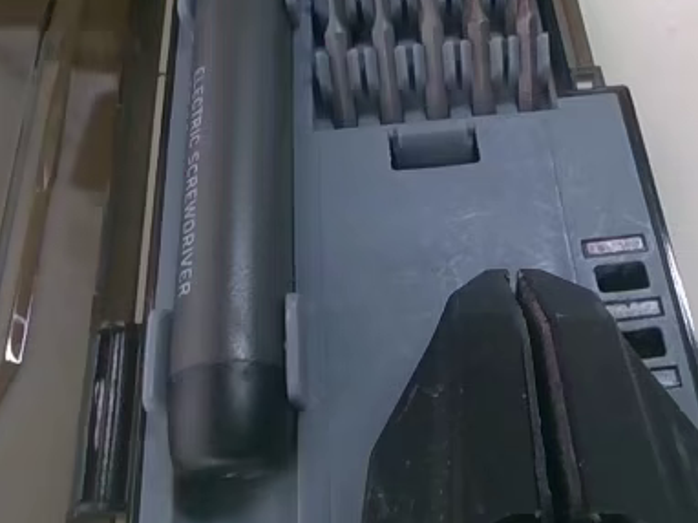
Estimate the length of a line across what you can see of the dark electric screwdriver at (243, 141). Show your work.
Actual size ≈ 1.4 cm
Endpoints: (193, 141), (290, 142)
Size in the image = √((290 − 193)² + (142 − 141)²) = 97 px
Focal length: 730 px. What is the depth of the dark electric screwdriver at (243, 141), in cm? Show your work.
Distance = focal length × actual size ÷ size in the image = 730 × 1.4 ÷ 97 = 10.5 cm
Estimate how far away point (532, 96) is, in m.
0.118
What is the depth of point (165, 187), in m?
0.108
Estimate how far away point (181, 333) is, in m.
0.089
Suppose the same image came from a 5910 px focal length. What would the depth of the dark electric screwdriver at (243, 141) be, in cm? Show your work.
Distance = focal length × actual size ÷ size in the image = 5910 × 1.4 ÷ 97 = 85.3 cm
